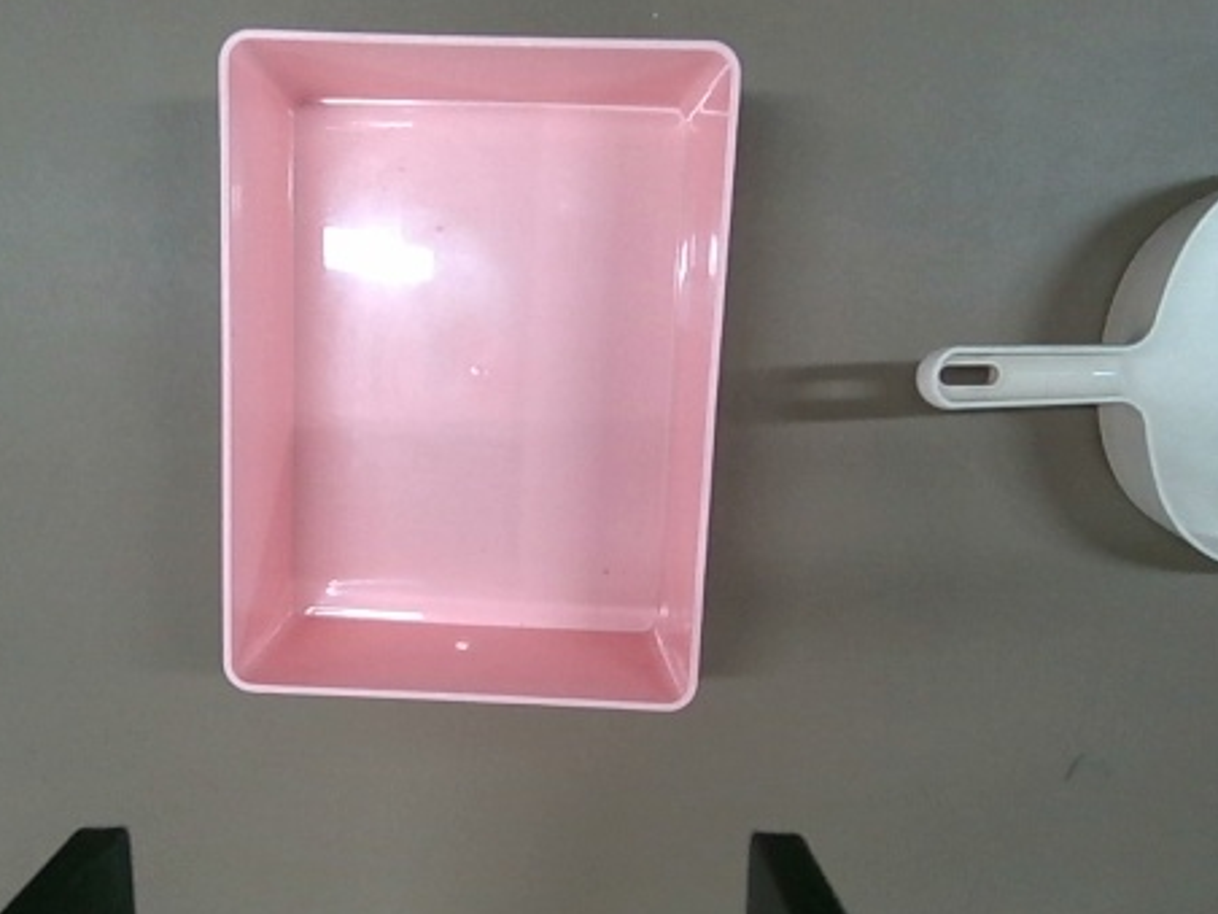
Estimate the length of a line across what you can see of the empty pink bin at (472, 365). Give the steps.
Real size ≈ 32.3 cm
Edge pixels: (463, 700), (480, 40)
Apparent size = √((480 − 463)² + (700 − 40)²) = 660 px
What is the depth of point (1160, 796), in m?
0.635
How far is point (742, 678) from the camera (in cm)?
62.9
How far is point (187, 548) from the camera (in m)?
0.625
